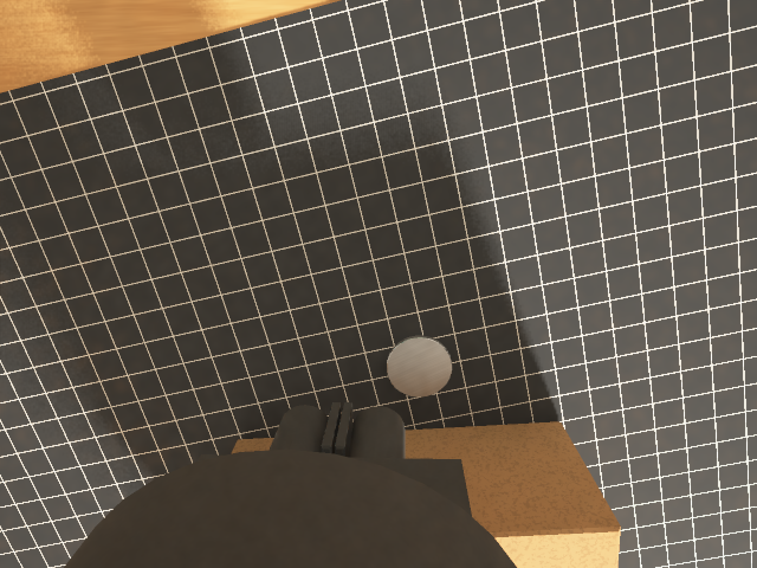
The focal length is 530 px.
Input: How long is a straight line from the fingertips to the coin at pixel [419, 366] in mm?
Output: 42 mm
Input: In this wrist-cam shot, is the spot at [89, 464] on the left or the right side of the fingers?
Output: left
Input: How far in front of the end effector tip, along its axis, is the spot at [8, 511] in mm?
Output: 37 mm
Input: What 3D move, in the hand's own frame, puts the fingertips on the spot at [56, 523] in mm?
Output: 108 mm to the left; 63 mm down; 38 mm forward
